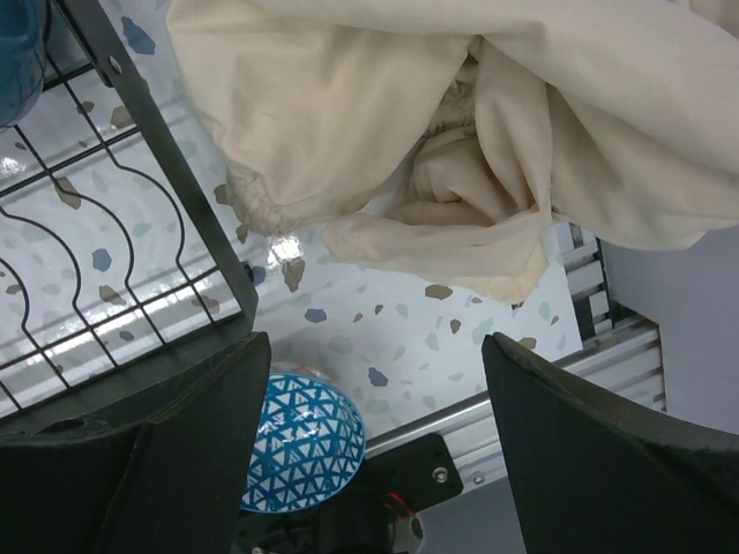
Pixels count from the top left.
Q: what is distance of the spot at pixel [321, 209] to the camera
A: Estimated at 241mm.
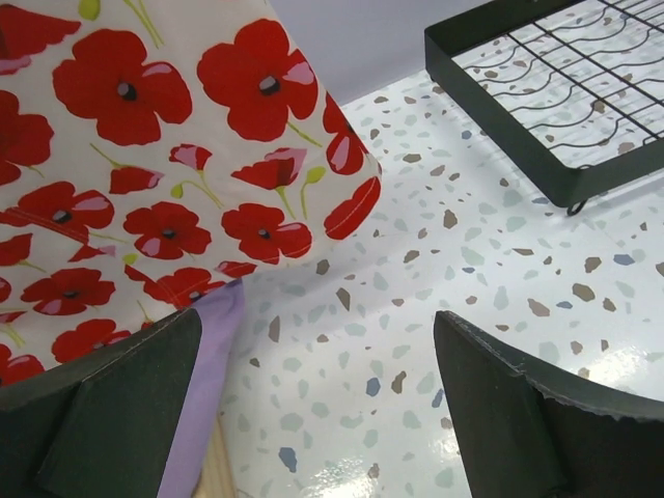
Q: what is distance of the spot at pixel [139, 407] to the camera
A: Estimated at 103mm.
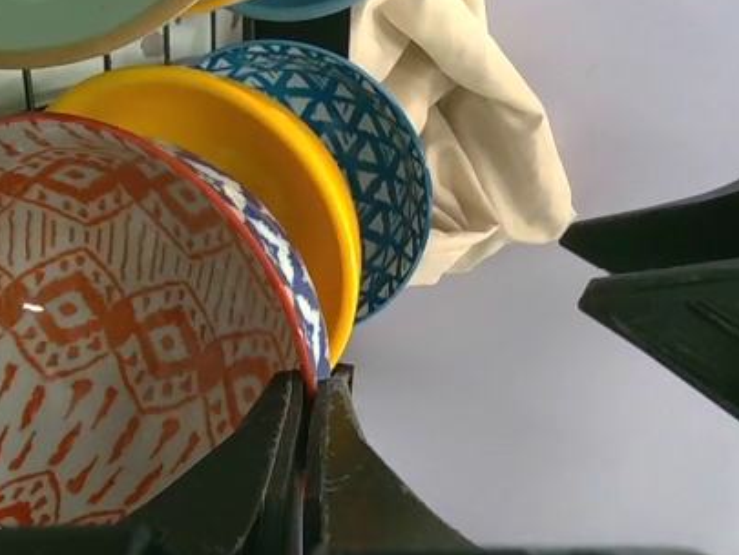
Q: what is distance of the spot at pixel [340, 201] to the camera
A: Estimated at 188mm.
